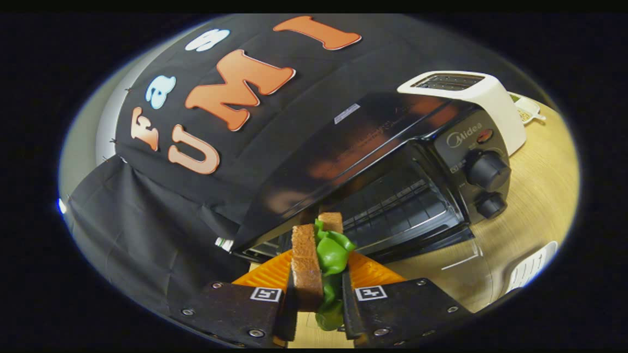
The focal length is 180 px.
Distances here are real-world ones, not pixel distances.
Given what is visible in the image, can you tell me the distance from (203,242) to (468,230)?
147.9cm

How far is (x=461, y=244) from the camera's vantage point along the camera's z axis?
0.144 meters

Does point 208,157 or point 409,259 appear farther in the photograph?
point 208,157

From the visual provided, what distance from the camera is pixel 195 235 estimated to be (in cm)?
105.8

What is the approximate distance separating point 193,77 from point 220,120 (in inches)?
10.93

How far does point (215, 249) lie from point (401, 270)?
1382 mm

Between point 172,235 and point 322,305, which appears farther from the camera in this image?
point 172,235

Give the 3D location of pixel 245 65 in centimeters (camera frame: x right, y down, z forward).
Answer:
(-24.5, -45.4, 48.2)

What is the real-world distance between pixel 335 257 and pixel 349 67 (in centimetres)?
62.1

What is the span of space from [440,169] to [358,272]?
3.84 inches

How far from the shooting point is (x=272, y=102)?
0.589 meters

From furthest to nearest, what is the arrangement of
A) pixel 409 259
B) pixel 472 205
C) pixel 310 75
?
pixel 310 75
pixel 409 259
pixel 472 205

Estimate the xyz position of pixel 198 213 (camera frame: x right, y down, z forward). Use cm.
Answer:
(-84.0, 29.1, 107.8)

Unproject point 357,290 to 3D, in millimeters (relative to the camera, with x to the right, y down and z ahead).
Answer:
(20, 62, 67)

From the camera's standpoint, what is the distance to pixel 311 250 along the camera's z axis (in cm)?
10.7

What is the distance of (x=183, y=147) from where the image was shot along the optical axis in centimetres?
72.7

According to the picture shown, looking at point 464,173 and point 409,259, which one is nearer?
point 464,173

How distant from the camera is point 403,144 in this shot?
10.4 cm

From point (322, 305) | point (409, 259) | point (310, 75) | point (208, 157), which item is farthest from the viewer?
point (208, 157)

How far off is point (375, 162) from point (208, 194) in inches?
44.37

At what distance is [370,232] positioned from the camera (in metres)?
0.253

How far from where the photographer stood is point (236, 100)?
577mm

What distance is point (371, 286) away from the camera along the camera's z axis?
0.076 m
